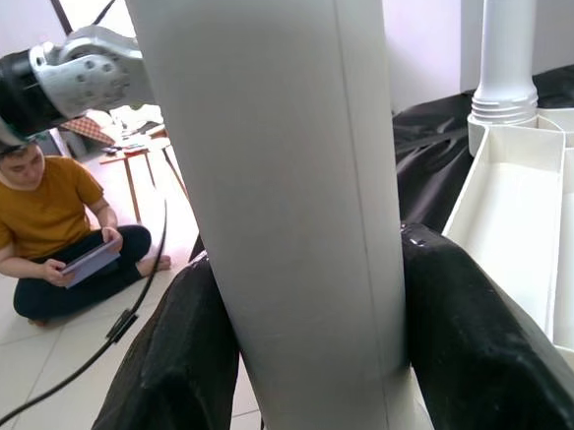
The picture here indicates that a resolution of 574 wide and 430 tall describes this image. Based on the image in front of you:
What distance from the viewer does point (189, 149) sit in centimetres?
5.9

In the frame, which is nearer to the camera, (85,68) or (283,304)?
(283,304)

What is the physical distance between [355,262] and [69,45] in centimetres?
29.7

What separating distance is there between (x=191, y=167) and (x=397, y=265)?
0.124ft

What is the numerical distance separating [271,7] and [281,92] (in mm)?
11

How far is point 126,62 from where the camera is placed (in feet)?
0.94

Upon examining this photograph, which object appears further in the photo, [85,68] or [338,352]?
[85,68]

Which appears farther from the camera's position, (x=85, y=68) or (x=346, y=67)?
(x=85, y=68)

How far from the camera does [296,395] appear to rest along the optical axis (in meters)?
0.08

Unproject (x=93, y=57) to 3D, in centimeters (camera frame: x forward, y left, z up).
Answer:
(28.1, 13.8, 11.2)

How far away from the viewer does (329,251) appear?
6.1 cm

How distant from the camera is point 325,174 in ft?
0.19

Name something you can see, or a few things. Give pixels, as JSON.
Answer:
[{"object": "mustard shirt", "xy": [48, 224]}]

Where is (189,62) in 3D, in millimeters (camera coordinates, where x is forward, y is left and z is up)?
(54, 13, 21)

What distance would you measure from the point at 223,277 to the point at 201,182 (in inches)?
0.68

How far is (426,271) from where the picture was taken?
0.223 feet

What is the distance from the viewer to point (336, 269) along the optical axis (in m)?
0.06

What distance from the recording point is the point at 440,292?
64 millimetres
